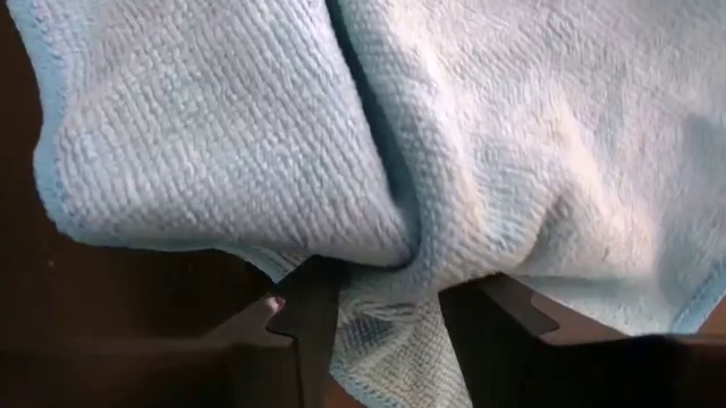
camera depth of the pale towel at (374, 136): 7.9 centimetres.
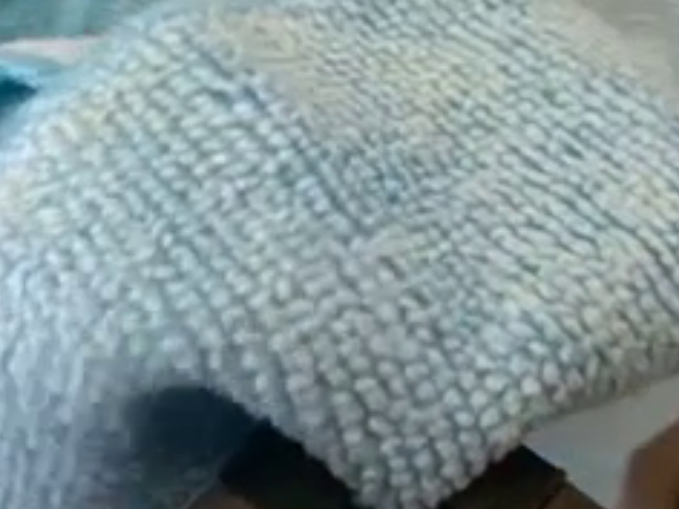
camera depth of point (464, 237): 9.0 centimetres.
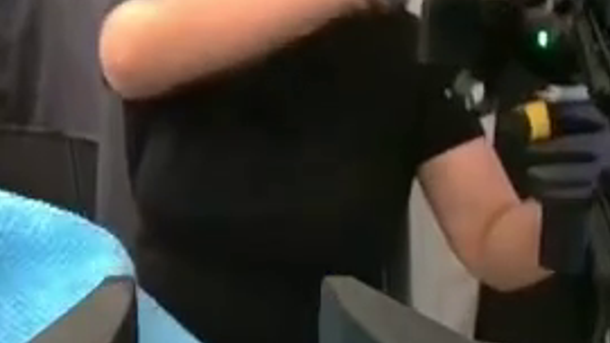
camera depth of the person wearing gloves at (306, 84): 76.9 centimetres.
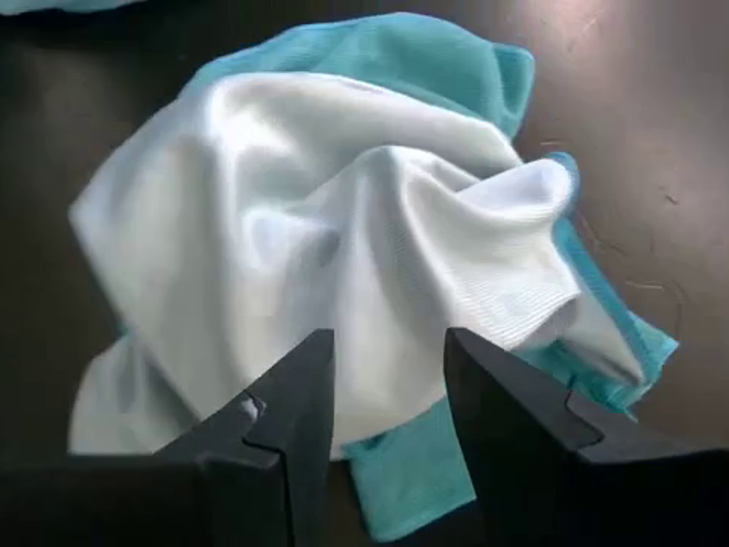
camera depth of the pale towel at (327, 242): 15.7 centimetres.
